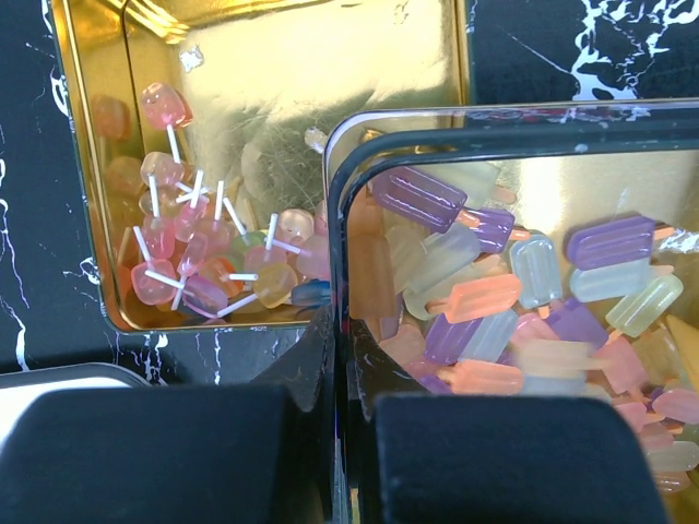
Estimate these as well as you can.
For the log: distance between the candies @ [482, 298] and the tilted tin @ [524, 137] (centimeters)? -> approx. 7.1 centimeters
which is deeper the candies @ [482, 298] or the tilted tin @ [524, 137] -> the candies
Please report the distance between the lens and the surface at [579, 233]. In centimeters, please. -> approx. 15.0 centimeters
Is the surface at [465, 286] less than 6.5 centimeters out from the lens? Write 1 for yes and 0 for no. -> 0
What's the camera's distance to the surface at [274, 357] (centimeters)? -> approx. 24.3 centimeters
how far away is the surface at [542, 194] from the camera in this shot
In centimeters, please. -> approx. 14.4 centimeters
